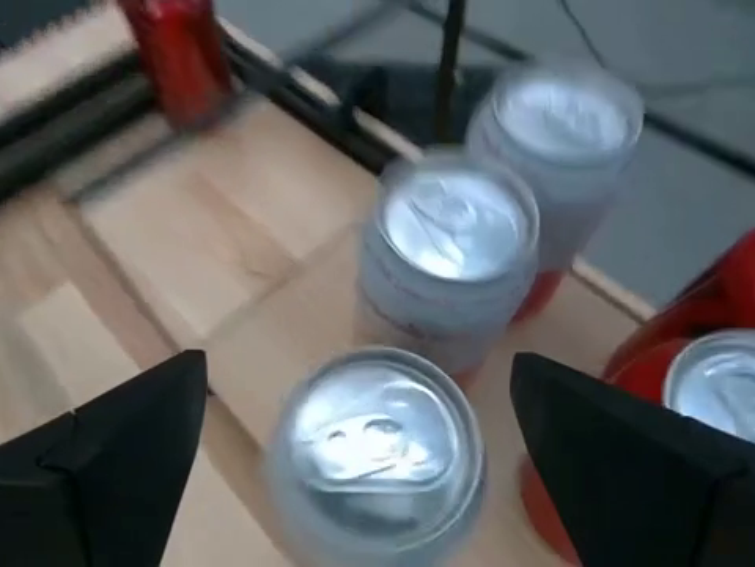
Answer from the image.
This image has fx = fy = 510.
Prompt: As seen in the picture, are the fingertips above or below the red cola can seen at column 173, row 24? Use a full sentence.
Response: The fingertips appear below the red cola can seen at column 173, row 24 in the picture.

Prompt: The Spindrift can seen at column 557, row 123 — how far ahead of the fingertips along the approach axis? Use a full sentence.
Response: The remaining forward travel before the fingers are even with the Spindrift can seen at column 557, row 123 is 10.5cm.

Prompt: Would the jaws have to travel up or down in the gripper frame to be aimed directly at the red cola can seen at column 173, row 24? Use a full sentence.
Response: To aim directly at the red cola can seen at column 173, row 24, the end effector must shift, in its own frame, up.

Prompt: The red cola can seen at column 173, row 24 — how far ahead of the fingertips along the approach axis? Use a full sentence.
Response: The remaining forward travel before the fingers are even with the red cola can seen at column 173, row 24 is 29.8cm.

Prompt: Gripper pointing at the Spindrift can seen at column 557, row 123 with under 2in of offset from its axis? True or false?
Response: False.

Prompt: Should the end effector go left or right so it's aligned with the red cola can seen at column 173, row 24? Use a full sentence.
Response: To bring the tool in line with the red cola can seen at column 173, row 24, nudge it left.

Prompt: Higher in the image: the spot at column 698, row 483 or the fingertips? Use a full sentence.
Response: The fingertips are higher in the image.

